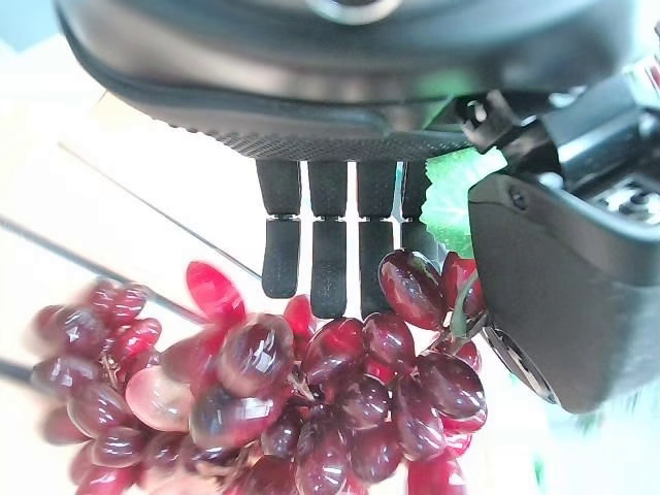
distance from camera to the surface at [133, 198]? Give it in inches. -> About 10 inches from the camera.
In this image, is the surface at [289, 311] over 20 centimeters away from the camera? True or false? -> false
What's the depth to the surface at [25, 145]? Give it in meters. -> Depth: 0.21 meters.
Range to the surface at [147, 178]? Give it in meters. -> Roughly 0.27 meters from the viewpoint.
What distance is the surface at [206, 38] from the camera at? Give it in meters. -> Close to 0.04 meters.
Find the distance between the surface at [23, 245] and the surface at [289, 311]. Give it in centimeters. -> Estimated: 19 centimeters.
